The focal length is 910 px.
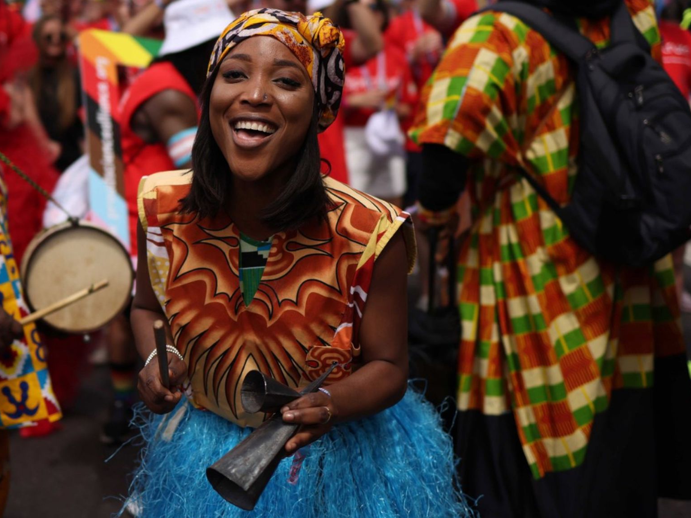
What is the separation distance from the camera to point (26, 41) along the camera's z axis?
5716 mm

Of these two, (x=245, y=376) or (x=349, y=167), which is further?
(x=349, y=167)

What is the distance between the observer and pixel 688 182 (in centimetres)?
308

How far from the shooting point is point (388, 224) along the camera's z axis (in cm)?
209

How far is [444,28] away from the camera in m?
4.64

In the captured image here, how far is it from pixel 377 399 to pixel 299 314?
0.26m

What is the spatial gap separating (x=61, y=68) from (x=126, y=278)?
290cm

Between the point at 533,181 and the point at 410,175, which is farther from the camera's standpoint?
the point at 410,175

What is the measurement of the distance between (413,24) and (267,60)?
5256 mm

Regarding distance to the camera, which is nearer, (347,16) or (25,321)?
(25,321)

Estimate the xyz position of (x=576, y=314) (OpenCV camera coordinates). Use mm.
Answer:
(823, 199, 3256)

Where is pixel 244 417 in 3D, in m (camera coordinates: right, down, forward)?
(-0.24, 0.38, 2.16)

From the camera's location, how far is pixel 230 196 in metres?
2.15

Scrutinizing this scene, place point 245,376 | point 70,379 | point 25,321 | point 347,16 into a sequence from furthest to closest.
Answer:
point 347,16 → point 70,379 → point 25,321 → point 245,376

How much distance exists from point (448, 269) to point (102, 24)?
444cm

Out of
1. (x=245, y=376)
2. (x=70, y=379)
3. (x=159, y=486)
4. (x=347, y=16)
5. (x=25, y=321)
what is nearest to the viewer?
(x=245, y=376)

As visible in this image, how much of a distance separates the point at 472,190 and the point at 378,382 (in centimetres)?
159

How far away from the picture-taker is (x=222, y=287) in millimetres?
2125

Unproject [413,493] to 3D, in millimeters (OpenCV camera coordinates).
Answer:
(162, 560, 2170)

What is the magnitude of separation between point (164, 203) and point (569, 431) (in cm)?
182

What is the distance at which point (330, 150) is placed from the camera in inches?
172

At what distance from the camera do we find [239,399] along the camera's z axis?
2.14 meters

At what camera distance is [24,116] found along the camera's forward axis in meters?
5.28
